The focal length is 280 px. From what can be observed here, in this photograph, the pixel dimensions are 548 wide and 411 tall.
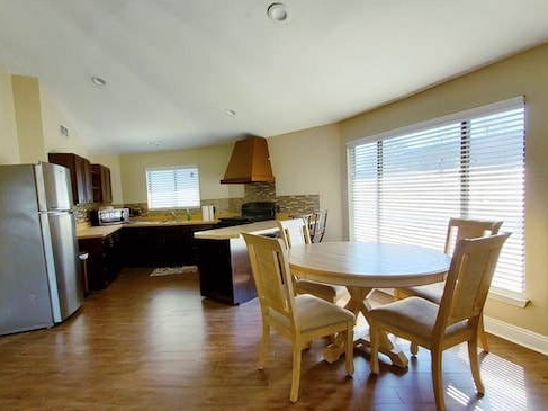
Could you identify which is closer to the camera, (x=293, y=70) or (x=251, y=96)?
(x=293, y=70)

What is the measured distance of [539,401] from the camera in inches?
63.9

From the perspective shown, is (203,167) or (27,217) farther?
(203,167)

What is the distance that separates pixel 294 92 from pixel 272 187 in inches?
76.8

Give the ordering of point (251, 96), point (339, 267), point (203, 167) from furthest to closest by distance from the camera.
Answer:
point (203, 167) > point (251, 96) > point (339, 267)

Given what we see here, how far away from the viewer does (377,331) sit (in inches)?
73.1

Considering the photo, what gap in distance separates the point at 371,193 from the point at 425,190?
29.8 inches

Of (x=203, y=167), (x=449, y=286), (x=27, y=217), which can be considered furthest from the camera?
(x=203, y=167)

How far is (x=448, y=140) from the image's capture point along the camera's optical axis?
2776 millimetres

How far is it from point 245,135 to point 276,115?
110cm

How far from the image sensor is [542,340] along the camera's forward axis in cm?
211

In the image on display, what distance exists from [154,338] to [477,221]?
2.83 meters

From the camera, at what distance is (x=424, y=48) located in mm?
2309

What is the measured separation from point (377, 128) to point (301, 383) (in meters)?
2.89

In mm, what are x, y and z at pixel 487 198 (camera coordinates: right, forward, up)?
(1825, 2467, 55)

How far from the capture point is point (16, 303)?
2.55 meters

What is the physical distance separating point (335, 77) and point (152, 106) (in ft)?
8.68

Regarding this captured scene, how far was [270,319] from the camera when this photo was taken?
1.87 m

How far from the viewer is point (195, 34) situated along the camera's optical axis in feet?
8.58

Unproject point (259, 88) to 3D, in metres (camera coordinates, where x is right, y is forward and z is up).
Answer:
(-0.18, 3.38, 1.40)

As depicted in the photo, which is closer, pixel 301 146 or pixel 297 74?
pixel 297 74

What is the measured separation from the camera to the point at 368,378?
182 cm

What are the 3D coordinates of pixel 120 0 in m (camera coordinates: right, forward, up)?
(-1.29, 2.34, 1.72)
